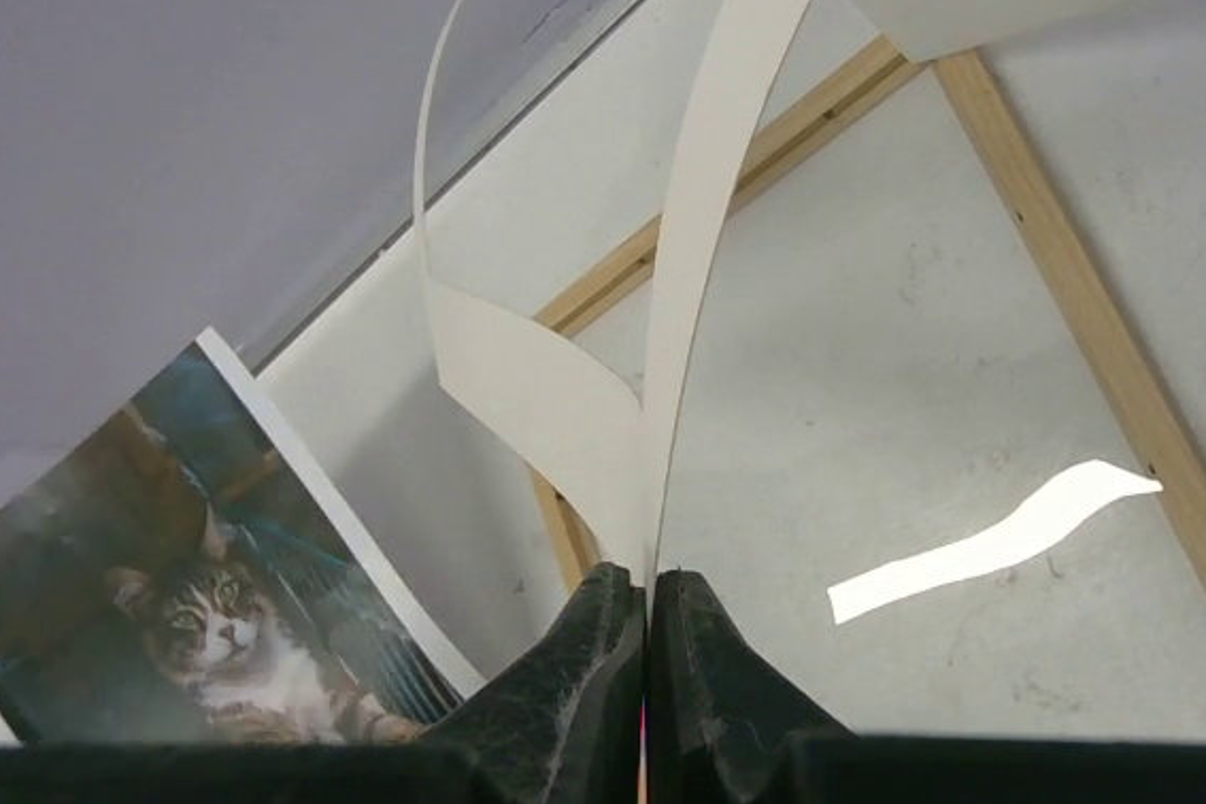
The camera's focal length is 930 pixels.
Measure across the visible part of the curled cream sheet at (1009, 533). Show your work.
Actual size ≈ 15.4 cm
Opposite edges: (836, 620), (1130, 473)
Size in pixels = √((1130 − 836)² + (620 − 473)²) = 329 px
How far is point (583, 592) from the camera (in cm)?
12.4
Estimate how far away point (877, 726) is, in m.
0.45
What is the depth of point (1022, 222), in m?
0.41
